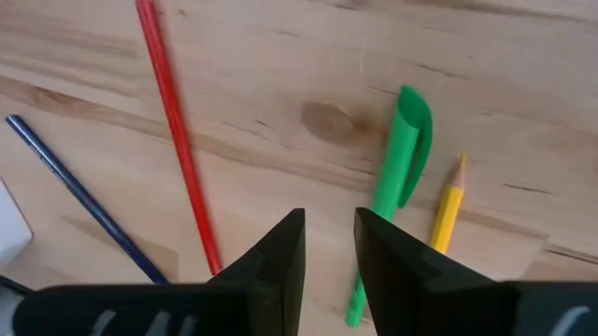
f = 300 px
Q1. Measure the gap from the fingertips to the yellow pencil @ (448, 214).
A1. Around 57 mm to the yellow pencil @ (448, 214).

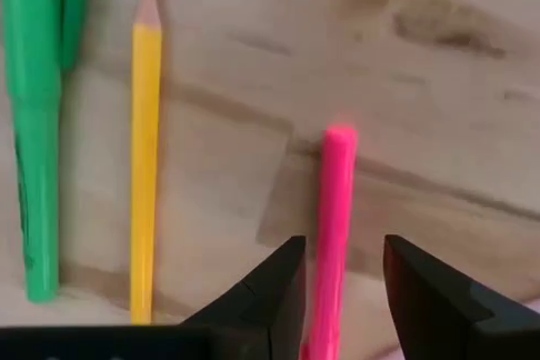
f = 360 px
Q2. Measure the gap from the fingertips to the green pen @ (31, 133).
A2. Around 95 mm to the green pen @ (31, 133).

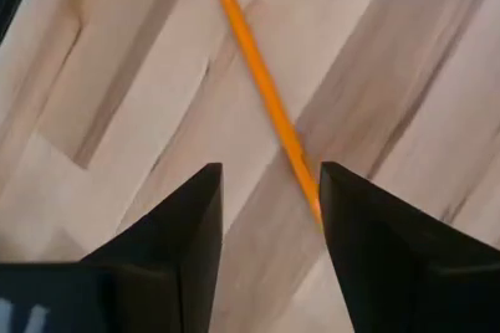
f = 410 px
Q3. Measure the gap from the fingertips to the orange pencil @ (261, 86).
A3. Around 95 mm to the orange pencil @ (261, 86).

